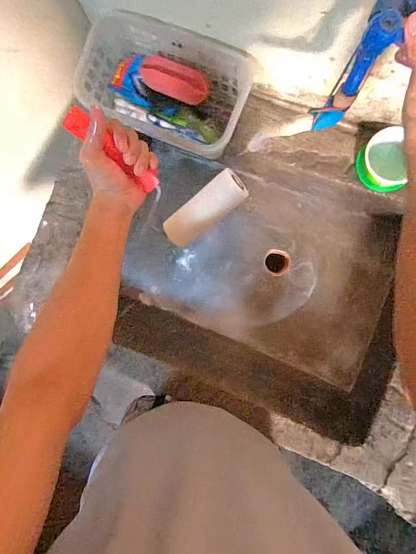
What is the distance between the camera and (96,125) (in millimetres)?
344

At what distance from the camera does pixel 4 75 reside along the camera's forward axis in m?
0.582

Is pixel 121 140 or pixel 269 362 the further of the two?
pixel 269 362

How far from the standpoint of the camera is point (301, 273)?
2.386ft

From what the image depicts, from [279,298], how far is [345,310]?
0.144 metres

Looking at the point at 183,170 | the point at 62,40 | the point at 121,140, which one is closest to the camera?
the point at 121,140

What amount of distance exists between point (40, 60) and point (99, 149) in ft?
1.329

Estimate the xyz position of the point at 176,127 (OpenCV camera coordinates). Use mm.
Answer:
(-59, -287, 618)

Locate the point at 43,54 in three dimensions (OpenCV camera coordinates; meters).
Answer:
(-0.303, -0.413, 0.596)

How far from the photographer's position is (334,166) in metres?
0.607

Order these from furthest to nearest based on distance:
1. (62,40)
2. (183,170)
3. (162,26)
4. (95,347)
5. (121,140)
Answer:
1. (183,170)
2. (62,40)
3. (162,26)
4. (121,140)
5. (95,347)

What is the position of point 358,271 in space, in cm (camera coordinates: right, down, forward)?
(33.2, -1.1, 71.2)

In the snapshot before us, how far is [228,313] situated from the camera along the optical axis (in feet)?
2.444

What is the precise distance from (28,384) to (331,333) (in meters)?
0.611

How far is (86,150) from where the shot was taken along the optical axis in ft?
1.170

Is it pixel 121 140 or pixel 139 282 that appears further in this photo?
pixel 139 282

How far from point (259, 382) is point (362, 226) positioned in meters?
0.407

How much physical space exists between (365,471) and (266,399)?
0.666 ft

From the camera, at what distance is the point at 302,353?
0.718 meters

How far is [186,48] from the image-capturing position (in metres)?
0.543

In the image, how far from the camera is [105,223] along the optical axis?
38.2cm

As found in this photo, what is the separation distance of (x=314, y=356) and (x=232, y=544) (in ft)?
1.747

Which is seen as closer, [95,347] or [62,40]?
[95,347]
